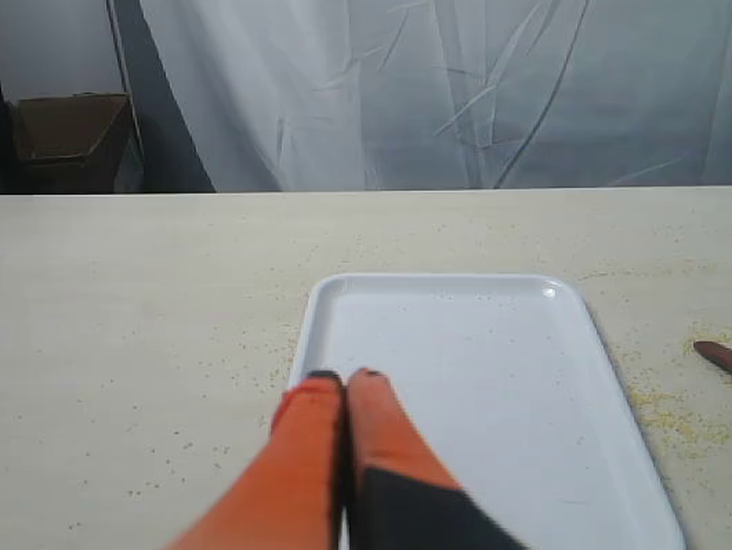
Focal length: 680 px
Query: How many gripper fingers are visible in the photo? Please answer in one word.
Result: Two
Query: From this vantage point, how far off is the cardboard box at (44, 143), in inches? Digits only.
Result: 40.8
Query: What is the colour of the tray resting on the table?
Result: The tray is white.
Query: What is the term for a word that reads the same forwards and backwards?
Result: Such a word is called a palindrome.
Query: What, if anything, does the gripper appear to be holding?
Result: The gripper does not appear to be holding anything.
